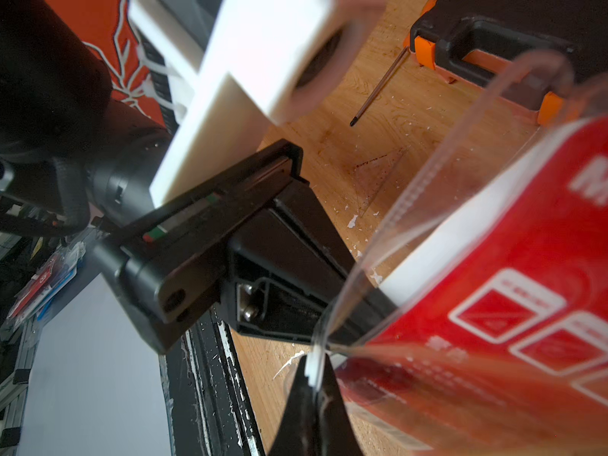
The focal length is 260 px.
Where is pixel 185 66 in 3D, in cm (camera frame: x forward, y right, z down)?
(7.2, -3.3, -4.2)

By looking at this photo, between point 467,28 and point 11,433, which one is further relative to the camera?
point 11,433

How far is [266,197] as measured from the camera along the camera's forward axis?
0.361 ft

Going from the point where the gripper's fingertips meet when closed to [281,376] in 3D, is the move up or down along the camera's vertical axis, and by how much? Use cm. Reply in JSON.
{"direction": "down", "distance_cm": 11.9}

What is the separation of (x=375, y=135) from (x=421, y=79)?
109mm

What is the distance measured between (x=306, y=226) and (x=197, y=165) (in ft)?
0.159

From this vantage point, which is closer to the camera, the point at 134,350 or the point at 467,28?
the point at 467,28

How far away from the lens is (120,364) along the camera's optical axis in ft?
1.516

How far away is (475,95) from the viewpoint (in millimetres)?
328

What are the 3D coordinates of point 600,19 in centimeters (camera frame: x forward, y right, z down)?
(23.2, 29.0, -19.0)

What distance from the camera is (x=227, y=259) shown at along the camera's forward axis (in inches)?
3.96

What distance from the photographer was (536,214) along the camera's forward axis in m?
0.050

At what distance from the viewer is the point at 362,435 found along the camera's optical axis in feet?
0.824

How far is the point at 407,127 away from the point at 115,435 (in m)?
0.612

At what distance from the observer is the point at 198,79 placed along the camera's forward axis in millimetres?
71

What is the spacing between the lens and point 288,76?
0.058 metres

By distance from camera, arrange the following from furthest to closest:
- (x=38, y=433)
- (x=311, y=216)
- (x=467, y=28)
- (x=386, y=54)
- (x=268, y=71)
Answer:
(x=38, y=433) > (x=386, y=54) > (x=467, y=28) > (x=311, y=216) > (x=268, y=71)

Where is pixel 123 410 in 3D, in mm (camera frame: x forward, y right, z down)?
(417, -280, 265)

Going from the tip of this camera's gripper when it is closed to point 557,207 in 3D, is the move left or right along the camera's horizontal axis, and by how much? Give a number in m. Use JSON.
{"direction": "right", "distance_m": 0.046}

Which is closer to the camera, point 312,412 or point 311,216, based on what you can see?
point 312,412

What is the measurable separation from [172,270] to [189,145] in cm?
3.8

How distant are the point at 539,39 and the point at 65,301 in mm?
979

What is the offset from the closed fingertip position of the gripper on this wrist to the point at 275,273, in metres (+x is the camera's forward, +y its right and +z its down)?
(0.002, -0.015, -0.033)

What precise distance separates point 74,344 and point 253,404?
18.98 inches

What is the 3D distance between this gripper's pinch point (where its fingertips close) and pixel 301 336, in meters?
0.028

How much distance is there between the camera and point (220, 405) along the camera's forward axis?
341mm

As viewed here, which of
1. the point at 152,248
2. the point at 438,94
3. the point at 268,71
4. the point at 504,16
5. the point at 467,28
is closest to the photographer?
the point at 268,71
